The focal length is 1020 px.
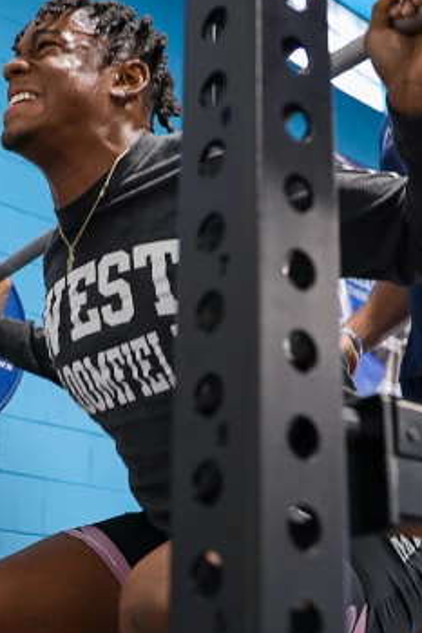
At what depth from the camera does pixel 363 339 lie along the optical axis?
175 cm

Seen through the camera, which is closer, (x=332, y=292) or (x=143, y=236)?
(x=332, y=292)

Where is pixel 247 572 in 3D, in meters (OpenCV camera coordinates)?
(0.02, 0.13, 0.52)

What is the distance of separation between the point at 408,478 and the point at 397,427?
3 centimetres

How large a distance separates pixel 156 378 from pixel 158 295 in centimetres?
10

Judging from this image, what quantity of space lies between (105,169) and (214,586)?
96 centimetres

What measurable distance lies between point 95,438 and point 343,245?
2414mm

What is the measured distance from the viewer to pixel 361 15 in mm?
5245

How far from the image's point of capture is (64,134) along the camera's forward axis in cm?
145

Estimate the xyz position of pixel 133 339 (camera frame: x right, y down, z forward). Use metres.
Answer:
(-0.09, 0.03, 1.22)

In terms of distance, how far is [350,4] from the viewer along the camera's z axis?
516 centimetres

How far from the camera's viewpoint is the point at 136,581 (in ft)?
3.42

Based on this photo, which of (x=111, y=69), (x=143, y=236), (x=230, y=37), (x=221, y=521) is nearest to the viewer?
(x=221, y=521)

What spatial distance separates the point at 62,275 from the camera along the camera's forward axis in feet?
4.56

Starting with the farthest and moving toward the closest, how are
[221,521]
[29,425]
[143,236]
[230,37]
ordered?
[29,425] > [143,236] > [230,37] > [221,521]

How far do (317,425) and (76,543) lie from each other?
79cm

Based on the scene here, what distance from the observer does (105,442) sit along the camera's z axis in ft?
11.1

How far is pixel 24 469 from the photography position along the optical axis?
315 cm

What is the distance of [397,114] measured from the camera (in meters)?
0.85

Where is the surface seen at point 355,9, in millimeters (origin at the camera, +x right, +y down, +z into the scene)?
(739, -1563, 5222)

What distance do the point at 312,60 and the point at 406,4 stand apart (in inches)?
8.3

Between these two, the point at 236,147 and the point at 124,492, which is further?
the point at 124,492
